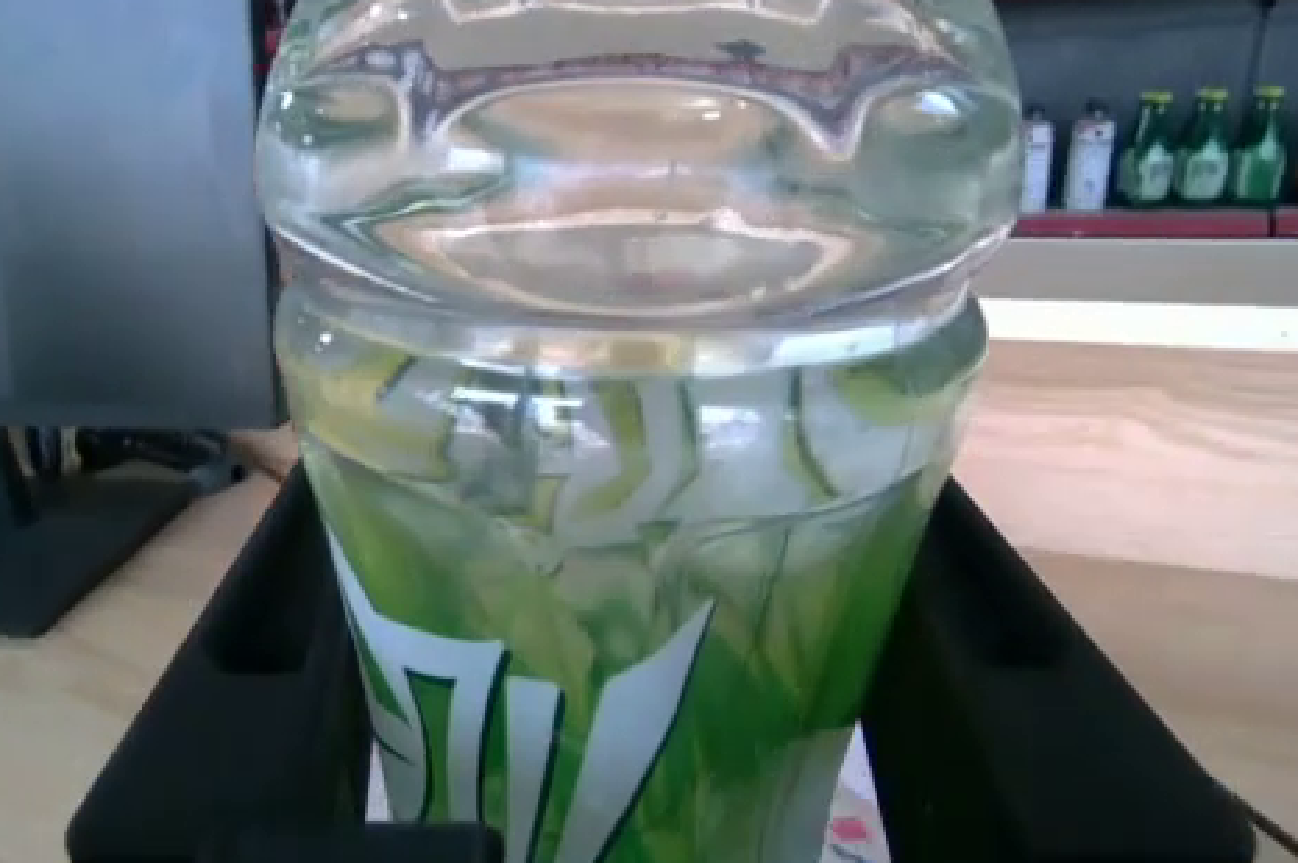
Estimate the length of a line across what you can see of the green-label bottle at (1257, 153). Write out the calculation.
Physical size ≈ 19.7 cm
Edge pixels: (1257, 87), (1257, 204)
Size in the image = 204 − 87 = 117 px
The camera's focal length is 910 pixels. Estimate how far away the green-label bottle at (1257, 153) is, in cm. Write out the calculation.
Distance from the camera = focal length × physical size / size in the image = 910 × 19.7 / 117 = 153.2 cm
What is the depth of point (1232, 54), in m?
1.592
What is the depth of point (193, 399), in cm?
49.2
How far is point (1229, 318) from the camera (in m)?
0.357
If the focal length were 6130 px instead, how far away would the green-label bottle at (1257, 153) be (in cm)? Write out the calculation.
Distance from the camera = focal length × physical size / size in the image = 6130 × 19.7 / 117 = 1032.1 cm
